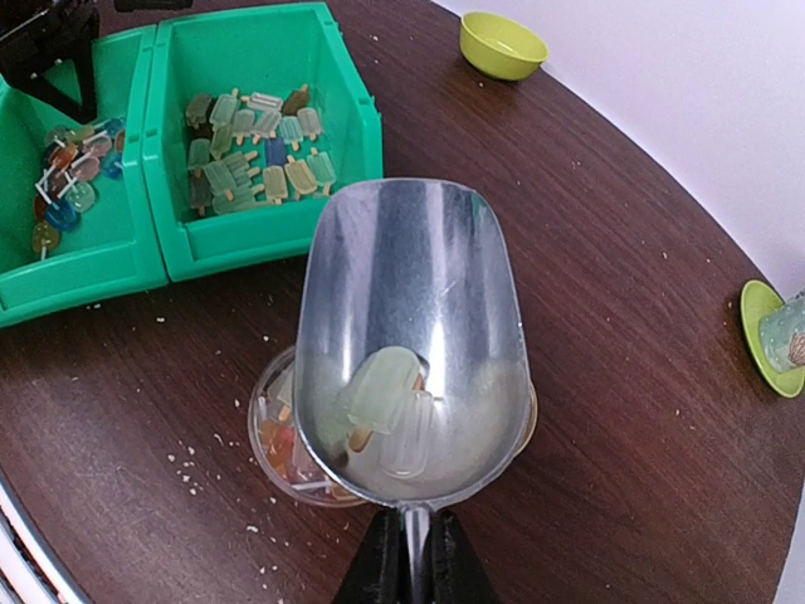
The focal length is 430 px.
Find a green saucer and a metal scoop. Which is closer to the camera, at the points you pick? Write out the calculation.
Green saucer: pixel (761, 301), depth: about 40.7 cm
Metal scoop: pixel (409, 271), depth: about 13.4 cm
Depths: 13.4 < 40.7
Answer: metal scoop
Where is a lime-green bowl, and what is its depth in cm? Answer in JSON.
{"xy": [512, 57], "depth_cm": 40.7}
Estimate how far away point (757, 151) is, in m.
0.391
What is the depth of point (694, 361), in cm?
34.5
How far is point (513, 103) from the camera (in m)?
0.446
